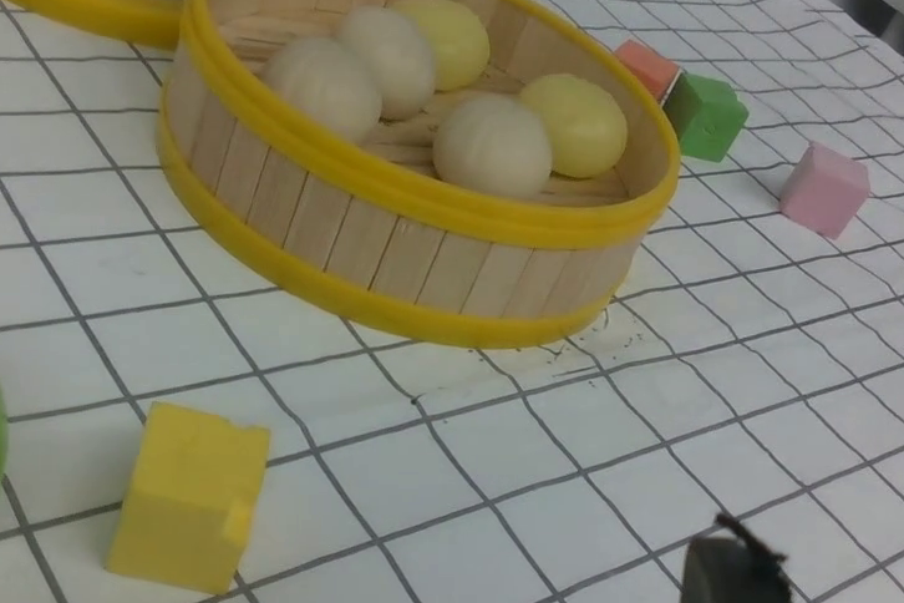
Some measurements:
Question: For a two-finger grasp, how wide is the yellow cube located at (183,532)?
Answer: 34 mm

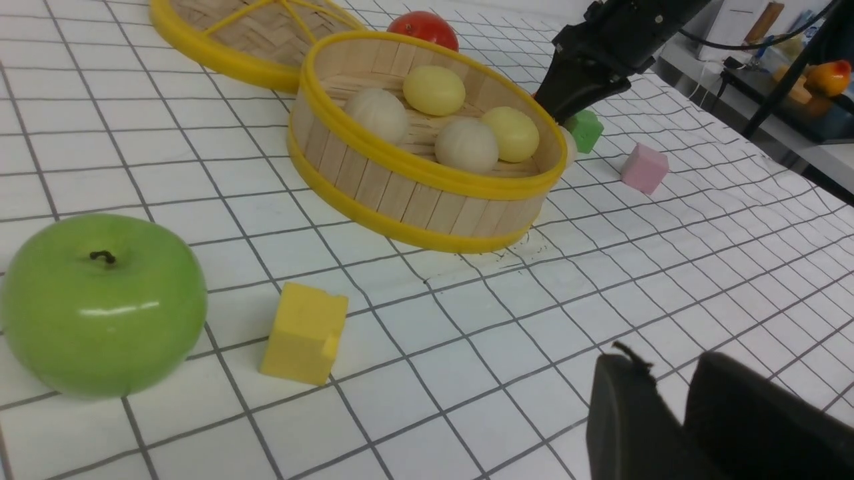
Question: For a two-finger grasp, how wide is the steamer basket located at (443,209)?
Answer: 195 mm

